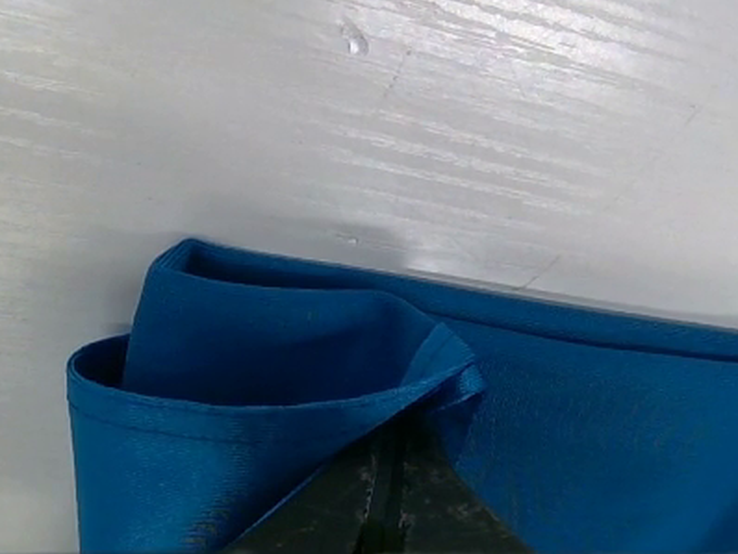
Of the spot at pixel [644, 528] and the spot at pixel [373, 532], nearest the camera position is the spot at pixel [373, 532].
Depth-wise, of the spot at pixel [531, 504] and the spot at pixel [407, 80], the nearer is the spot at pixel [407, 80].
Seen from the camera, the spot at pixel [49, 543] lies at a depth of 14.6 centimeters.
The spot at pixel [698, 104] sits 14.0 centimeters from the camera.
